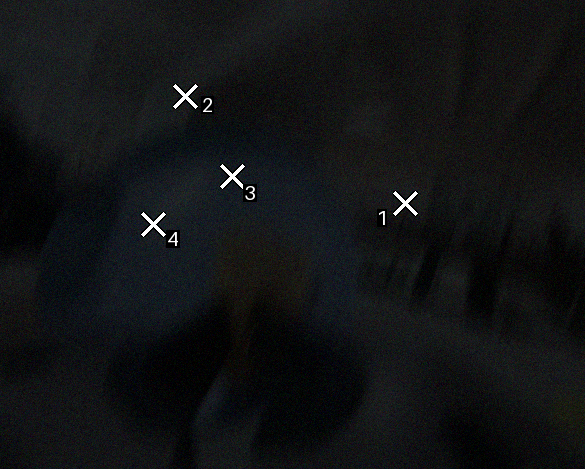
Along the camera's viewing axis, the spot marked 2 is 1.539 meters out.
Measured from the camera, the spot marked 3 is 0.186 meters away.
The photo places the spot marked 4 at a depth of 0.167 meters.
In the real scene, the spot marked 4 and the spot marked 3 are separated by 0.097 meters, point to point.
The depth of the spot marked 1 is 5.903 meters.
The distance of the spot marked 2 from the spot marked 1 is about 6.346 meters.
